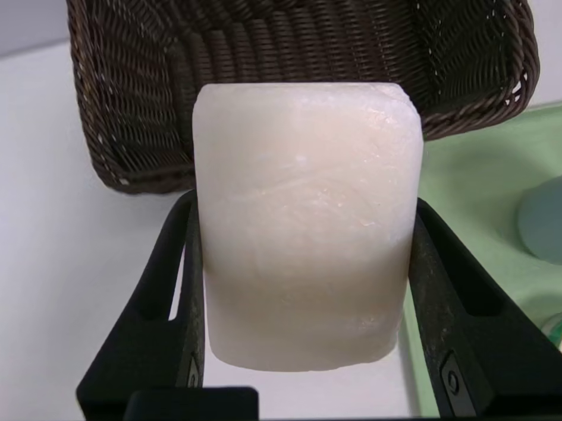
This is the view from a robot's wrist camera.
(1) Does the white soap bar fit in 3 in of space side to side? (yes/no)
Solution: yes
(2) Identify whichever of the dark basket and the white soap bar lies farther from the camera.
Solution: the dark basket
